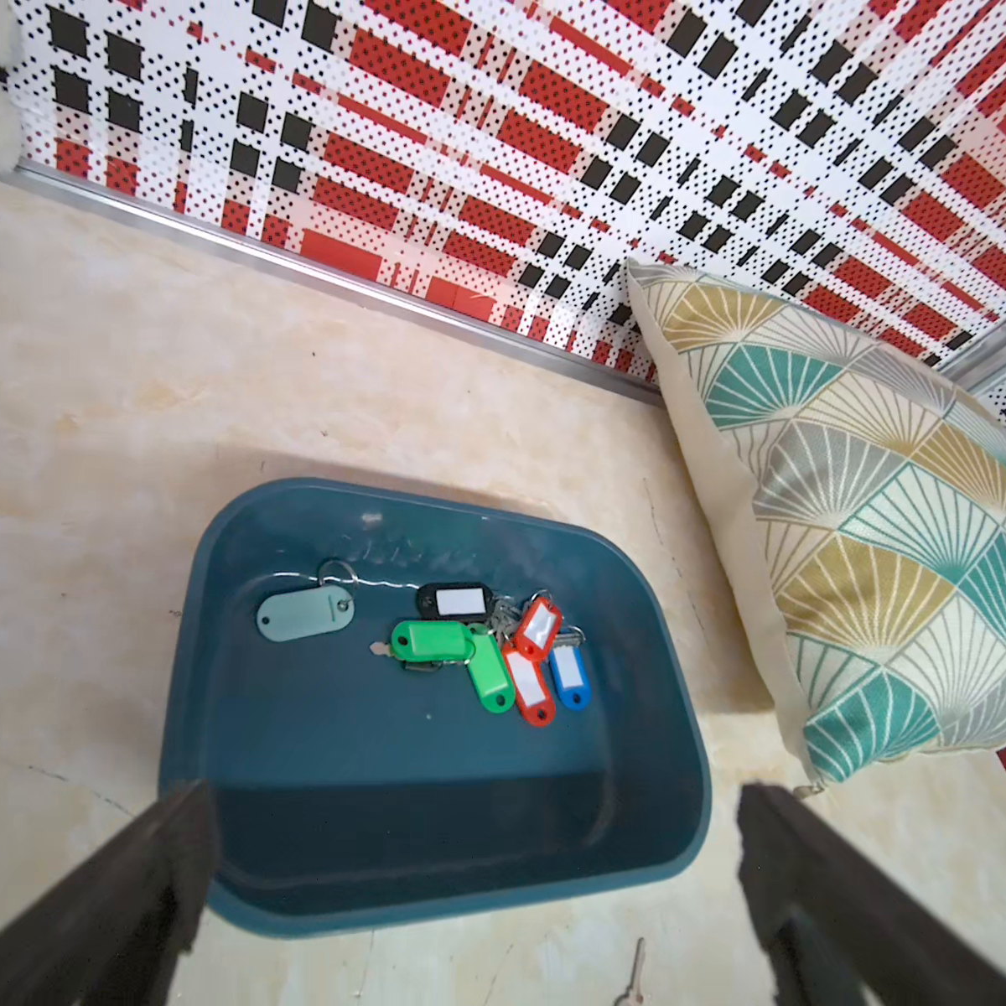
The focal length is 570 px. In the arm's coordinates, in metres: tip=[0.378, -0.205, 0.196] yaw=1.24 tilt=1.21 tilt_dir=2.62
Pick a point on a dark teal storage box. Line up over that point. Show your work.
Dark teal storage box: at (399, 805)
Where the gripper would land: (259, 920)
Offset right in the picture ≈ 0.055 m
Offset up in the picture ≈ 0.044 m
Picture right, in the arm's axes = (cos(yaw), sin(yaw)) = (cos(1.24), sin(1.24)) = (0.325, 0.946)
Picture up, in the arm's axes = (-sin(yaw), cos(yaw)) = (-0.946, 0.325)
Move = offset right * picture right + offset up * picture up = 0.055 * (0.325, 0.946) + 0.044 * (-0.946, 0.325) = (-0.024, 0.066) m
New position = tip + move = (0.378, -0.205) + (-0.024, 0.066) = (0.354, -0.139) m
Distance to move = sqrt((-0.024)^2 + 0.066^2) = 0.070 m
Already lined up (within 0.02 m)? 0.070 >= 0.02, so no
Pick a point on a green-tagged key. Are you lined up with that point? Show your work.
Green-tagged key: at (489, 672)
Where the gripper would land: (259, 920)
Offset right in the picture ≈ 0.101 m
Offset up in the picture ≈ 0.113 m
Picture right, in the arm's axes = (cos(yaw), sin(yaw)) = (cos(1.24), sin(1.24)) = (0.325, 0.946)
Picture up, in the arm's axes = (-sin(yaw), cos(yaw)) = (-0.946, 0.325)
Move = offset right * picture right + offset up * picture up = 0.101 * (0.325, 0.946) + 0.113 * (-0.946, 0.325) = (-0.074, 0.132) m
New position = tip + move = (0.378, -0.205) + (-0.074, 0.132) = (0.304, -0.073) m
Distance to move = sqrt((-0.074)^2 + 0.132^2) = 0.151 m
Lined up (within 0.02 m)? 0.151 >= 0.02, so no
